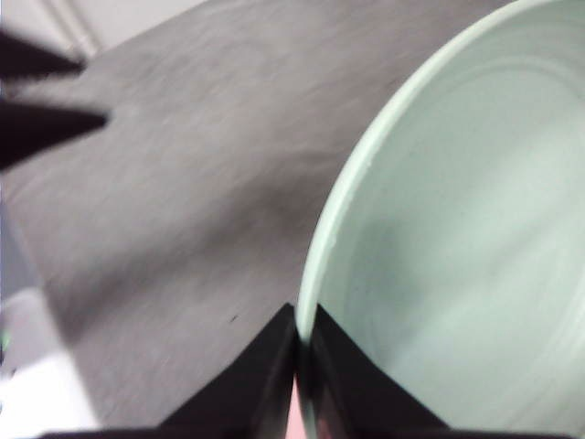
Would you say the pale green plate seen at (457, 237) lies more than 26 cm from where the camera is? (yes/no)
No
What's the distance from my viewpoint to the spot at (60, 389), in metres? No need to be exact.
0.40 m
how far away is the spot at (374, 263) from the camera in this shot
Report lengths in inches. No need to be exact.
5 in
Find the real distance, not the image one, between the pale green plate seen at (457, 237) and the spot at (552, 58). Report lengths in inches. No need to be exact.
3 in
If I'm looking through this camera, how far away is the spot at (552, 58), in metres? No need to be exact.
0.14 m
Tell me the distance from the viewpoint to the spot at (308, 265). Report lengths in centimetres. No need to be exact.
10 cm
